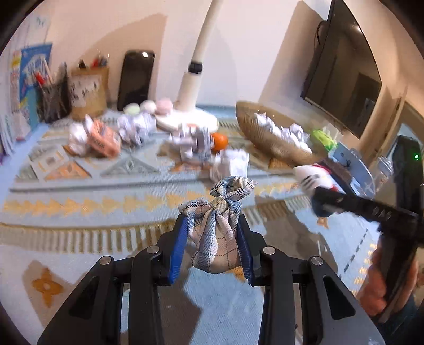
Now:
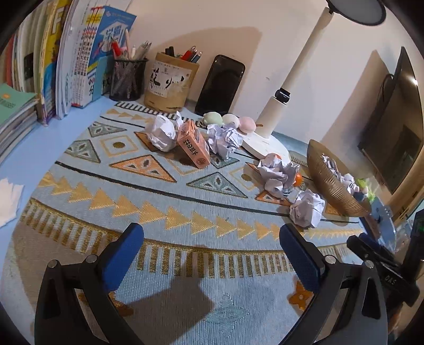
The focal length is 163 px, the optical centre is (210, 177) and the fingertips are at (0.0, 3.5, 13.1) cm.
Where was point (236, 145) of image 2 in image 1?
[146, 127]
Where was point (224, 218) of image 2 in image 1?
[133, 196]
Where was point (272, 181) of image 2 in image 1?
[184, 150]
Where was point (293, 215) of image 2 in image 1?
[215, 177]
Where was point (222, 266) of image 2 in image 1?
[129, 240]
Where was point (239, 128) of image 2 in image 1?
[155, 111]
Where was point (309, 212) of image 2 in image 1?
[227, 169]
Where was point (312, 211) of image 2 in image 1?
[229, 168]
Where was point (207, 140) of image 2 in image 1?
[117, 131]
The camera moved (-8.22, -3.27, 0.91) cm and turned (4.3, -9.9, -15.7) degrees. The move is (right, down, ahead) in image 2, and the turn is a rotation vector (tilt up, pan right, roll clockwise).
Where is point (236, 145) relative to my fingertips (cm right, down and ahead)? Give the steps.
In image 1: (146, 127)
Lens distortion: too large to triangulate
Depth by eye ≈ 25.5 cm
Right of the camera ≈ 4.3 cm
Down from the camera ≈ -5.1 cm
From the fingertips = (right, down, depth) - fingertips = (4.3, -5.1, 25.5) - (0.0, 3.5, 13.1) = (4.3, -8.6, 12.4) cm
Between the fingers? no
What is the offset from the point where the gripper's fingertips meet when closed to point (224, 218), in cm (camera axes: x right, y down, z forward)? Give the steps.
In image 1: (133, 196)
Lens distortion: too large to triangulate
Depth by eye ≈ 18.2 cm
Right of the camera ≈ 1.7 cm
Down from the camera ≈ 4.8 cm
From the fingertips = (right, down, depth) - fingertips = (1.7, 4.8, 18.2) - (0.0, 3.5, 13.1) = (1.7, 1.3, 5.1) cm
Between the fingers? no
